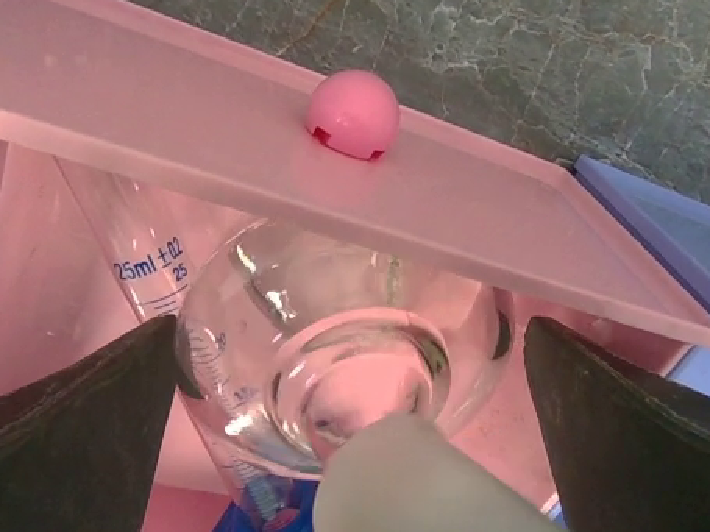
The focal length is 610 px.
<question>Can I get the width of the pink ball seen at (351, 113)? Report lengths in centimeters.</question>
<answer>1.9 centimeters</answer>
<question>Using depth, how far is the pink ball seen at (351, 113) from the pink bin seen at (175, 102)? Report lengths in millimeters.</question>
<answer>34 millimeters</answer>
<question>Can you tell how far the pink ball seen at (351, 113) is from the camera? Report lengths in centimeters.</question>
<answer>12.0 centimeters</answer>
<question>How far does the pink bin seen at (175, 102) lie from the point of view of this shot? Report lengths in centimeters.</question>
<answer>10.7 centimeters</answer>
